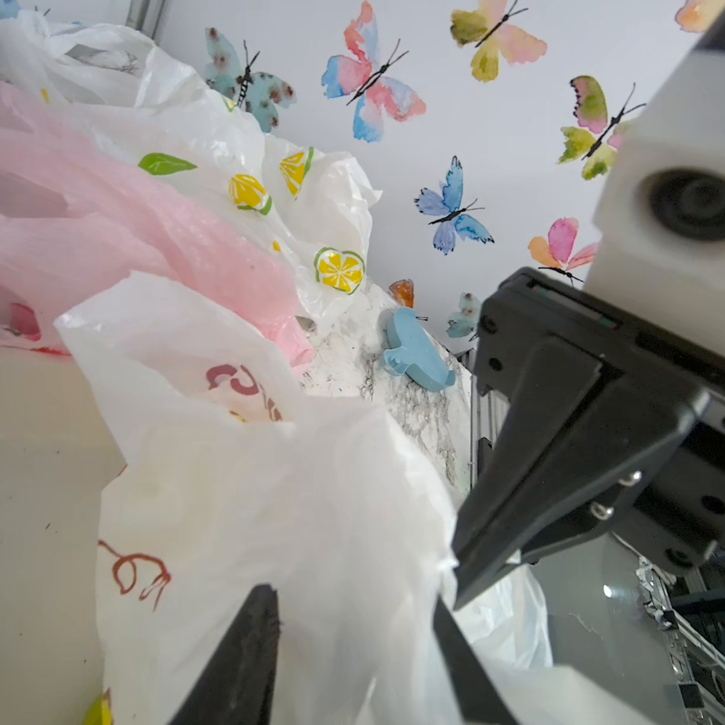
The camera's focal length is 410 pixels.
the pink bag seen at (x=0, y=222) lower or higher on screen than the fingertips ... higher
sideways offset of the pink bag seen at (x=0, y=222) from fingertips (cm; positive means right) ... -14.9
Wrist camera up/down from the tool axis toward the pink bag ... up
